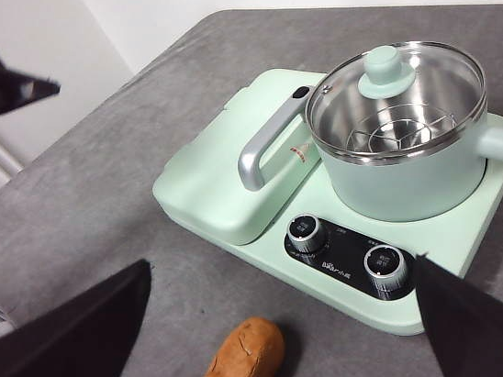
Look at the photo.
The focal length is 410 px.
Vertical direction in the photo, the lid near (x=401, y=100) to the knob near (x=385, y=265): down.
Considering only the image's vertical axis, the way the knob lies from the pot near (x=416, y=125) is down.
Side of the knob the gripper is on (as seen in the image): left
